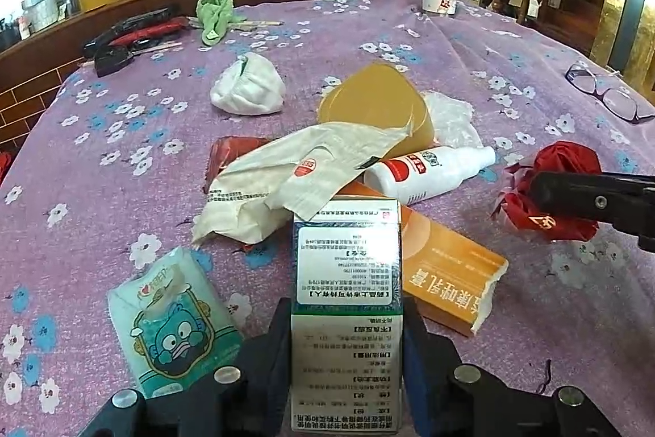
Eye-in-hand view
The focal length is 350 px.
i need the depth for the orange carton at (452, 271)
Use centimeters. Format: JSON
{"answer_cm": 15.6}
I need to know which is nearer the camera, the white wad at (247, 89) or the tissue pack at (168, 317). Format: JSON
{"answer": "tissue pack"}
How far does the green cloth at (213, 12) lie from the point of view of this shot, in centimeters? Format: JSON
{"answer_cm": 49.1}
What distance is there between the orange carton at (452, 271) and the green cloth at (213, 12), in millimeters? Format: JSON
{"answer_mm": 573}
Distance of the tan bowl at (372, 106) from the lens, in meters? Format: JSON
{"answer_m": 0.216}
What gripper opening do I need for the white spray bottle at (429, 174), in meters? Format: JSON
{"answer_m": 0.030}
